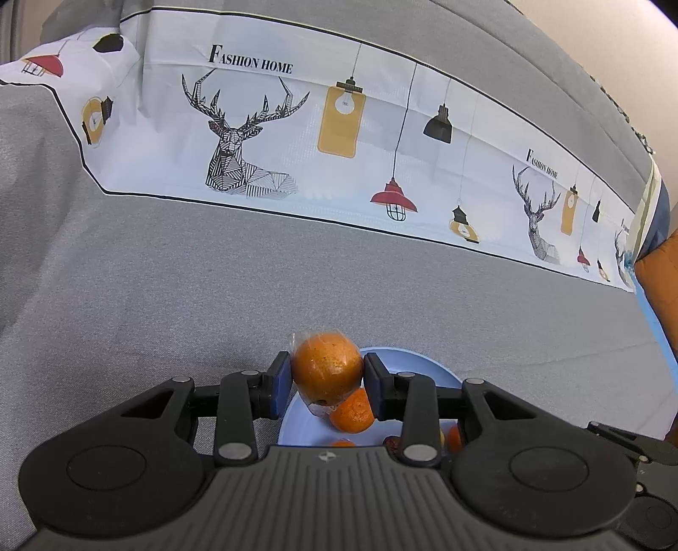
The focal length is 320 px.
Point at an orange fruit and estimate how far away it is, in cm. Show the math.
Pixel: (326, 362)
Edges: (311, 336), (343, 399)
Span in pixels = √((343 - 311)² + (399 - 336)²) = 71 px
Physical span ≈ 3.3 cm
Depth = focal length × physical span / span in pixels = 320 × 3.3 / 71 = 14.9 cm
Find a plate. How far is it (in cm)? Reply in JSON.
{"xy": [300, 429], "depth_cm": 21.7}
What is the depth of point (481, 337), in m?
0.357
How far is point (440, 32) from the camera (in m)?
0.378
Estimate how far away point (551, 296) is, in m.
0.488
